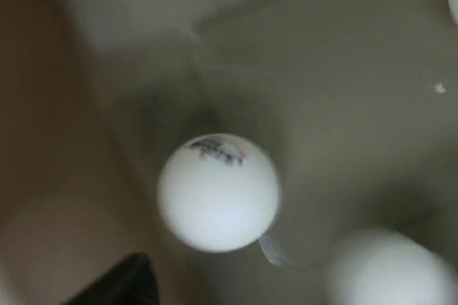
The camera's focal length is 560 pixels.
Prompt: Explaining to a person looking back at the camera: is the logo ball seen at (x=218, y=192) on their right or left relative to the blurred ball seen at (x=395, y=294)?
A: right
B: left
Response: A

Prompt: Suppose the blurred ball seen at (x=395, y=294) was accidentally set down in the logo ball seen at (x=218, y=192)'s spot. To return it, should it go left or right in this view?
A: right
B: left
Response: A

